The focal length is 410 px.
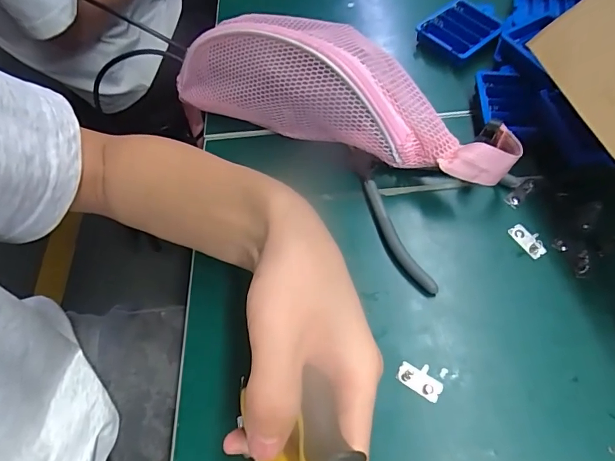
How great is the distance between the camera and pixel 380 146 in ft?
1.055

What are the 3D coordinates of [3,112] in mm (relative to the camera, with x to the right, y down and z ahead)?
(-189, -74, 259)

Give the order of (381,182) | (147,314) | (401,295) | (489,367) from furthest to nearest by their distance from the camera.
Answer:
(147,314) → (381,182) → (401,295) → (489,367)

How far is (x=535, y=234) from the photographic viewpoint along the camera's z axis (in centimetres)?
31.6

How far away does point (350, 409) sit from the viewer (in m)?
0.174

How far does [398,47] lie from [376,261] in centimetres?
25.3

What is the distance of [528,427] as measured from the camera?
0.258 meters

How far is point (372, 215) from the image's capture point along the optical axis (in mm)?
335

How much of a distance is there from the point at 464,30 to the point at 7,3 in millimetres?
495

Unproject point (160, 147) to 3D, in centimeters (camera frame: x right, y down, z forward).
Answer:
(-11.7, -6.7, 33.0)

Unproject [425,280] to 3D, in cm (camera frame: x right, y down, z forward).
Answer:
(8.7, 3.7, 30.6)

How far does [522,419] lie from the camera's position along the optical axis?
0.260 m

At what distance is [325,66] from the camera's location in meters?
0.308

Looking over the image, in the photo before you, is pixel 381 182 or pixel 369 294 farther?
pixel 381 182

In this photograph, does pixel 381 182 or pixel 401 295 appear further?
pixel 381 182

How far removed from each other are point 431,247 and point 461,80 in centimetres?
18.3

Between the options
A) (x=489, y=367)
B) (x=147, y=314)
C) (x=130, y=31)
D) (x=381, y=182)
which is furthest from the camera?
(x=130, y=31)

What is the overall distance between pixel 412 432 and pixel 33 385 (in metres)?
0.283

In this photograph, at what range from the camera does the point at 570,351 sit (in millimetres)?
279

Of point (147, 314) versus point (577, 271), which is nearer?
point (577, 271)

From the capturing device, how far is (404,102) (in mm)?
315

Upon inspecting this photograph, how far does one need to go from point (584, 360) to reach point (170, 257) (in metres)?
1.153

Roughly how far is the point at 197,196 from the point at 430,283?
18.0 centimetres
